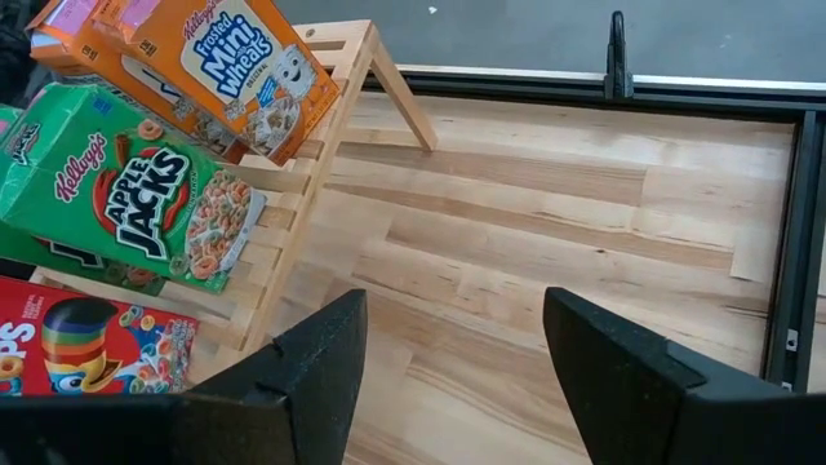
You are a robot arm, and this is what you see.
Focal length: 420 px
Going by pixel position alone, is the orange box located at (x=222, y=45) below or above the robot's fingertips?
The orange box located at (x=222, y=45) appears above the robot's fingertips in the picture.

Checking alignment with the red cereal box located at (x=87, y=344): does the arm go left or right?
Left for the red cereal box located at (x=87, y=344).

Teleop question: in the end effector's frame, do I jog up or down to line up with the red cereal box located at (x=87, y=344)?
Move the gripper down.

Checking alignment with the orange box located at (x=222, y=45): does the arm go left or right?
Left for the orange box located at (x=222, y=45).

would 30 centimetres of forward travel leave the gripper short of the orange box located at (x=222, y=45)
no

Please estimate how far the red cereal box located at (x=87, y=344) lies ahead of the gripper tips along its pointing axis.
Roughly 8 centimetres.

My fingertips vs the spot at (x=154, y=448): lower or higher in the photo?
In the photo, the fingertips appear higher than the spot at (x=154, y=448).

